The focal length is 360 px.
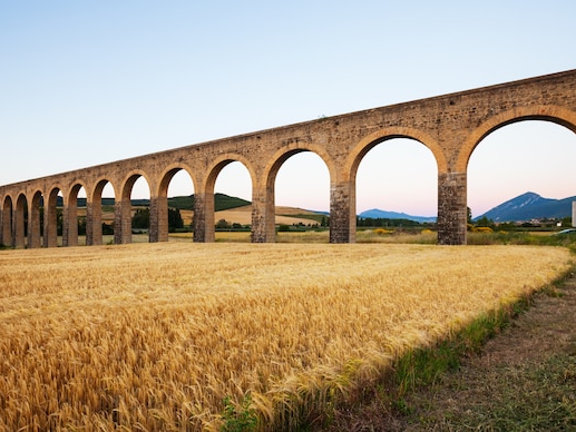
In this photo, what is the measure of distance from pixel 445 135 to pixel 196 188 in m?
14.2

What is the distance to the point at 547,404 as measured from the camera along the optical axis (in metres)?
2.08

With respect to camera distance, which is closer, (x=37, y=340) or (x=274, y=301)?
(x=37, y=340)

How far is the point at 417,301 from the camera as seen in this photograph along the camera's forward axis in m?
4.08

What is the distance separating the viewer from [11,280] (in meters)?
5.96

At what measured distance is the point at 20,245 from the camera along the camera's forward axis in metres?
36.0

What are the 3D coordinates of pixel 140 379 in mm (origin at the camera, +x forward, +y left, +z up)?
(1889, 779, -862)

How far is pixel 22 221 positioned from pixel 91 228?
15.8m

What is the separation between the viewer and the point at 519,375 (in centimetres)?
256

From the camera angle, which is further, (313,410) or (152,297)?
(152,297)

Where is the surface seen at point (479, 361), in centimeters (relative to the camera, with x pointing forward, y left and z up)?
(284, -147, -111)

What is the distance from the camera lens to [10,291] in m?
4.93

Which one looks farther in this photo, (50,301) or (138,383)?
(50,301)

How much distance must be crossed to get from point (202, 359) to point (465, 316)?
2487mm

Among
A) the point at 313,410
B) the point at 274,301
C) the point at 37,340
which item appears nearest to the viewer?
the point at 313,410

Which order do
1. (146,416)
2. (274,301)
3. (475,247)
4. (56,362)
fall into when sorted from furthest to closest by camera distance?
(475,247)
(274,301)
(56,362)
(146,416)

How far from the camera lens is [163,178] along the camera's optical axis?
954 inches

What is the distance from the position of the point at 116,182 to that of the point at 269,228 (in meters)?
14.1

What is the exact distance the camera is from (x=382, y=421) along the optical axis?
5.99 ft

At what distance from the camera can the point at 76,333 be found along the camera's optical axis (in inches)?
108

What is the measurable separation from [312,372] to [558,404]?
1.37m

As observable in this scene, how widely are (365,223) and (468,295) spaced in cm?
4062

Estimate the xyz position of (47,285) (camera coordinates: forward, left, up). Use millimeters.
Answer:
(5376, 3660, -1058)
